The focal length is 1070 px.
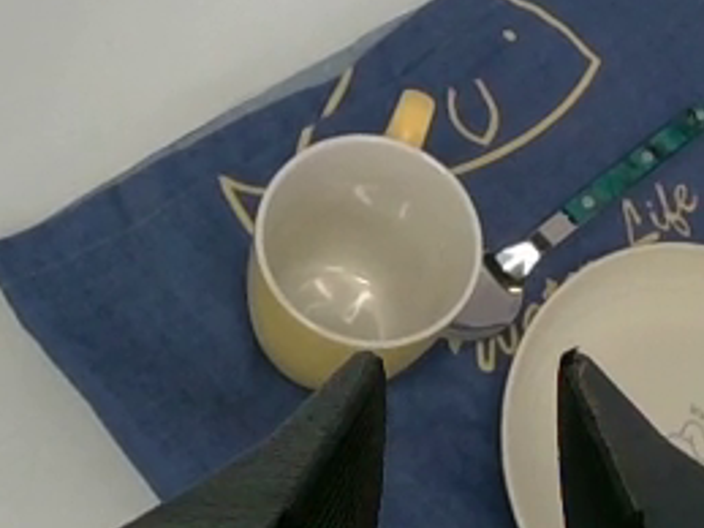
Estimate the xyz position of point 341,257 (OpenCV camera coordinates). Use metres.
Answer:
(-0.004, -0.003, 0.451)

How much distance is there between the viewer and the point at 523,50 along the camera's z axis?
0.539 meters

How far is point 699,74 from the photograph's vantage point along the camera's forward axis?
1.813 ft

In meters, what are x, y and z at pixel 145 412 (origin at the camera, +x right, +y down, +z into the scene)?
(-0.080, 0.058, 0.431)

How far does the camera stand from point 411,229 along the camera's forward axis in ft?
1.362

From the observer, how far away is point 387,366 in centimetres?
39.1

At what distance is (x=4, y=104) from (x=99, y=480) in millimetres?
172

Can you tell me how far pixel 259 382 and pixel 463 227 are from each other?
0.381 feet

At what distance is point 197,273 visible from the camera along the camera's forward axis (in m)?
0.461

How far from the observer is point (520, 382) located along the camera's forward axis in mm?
448

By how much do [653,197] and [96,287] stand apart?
266 millimetres

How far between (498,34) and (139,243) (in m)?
0.211

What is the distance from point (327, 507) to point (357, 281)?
36.7 centimetres

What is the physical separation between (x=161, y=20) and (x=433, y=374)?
21.1 centimetres

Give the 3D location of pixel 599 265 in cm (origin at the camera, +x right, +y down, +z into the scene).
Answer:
(11.3, 0.1, 47.5)

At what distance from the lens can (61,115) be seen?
487 millimetres

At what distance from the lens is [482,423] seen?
45.5cm

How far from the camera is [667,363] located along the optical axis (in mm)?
481
